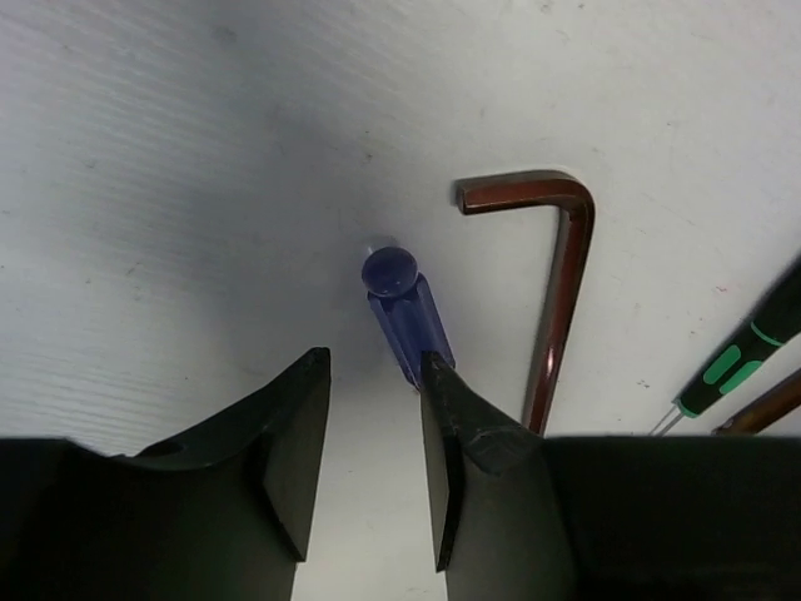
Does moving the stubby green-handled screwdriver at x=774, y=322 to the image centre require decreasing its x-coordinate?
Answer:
yes
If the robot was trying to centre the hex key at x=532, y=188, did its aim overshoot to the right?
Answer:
no
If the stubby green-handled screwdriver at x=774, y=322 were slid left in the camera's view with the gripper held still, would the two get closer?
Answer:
yes
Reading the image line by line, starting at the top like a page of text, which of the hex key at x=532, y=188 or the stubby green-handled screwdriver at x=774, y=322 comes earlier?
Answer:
the hex key
